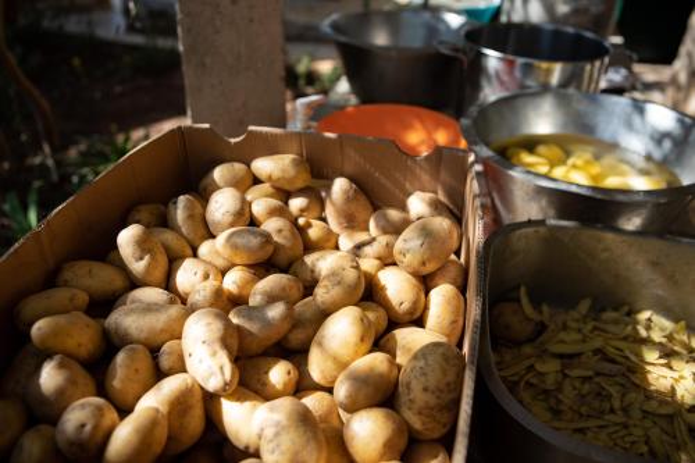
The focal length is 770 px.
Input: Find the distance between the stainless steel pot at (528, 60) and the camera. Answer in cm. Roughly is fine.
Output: 125
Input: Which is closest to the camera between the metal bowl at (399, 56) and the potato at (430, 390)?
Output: potato
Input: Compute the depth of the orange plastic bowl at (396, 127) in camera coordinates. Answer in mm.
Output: 1282
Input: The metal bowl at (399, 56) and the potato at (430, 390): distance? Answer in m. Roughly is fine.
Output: 0.79
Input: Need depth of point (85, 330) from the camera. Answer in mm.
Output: 833
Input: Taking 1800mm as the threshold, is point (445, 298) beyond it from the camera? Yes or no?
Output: No.
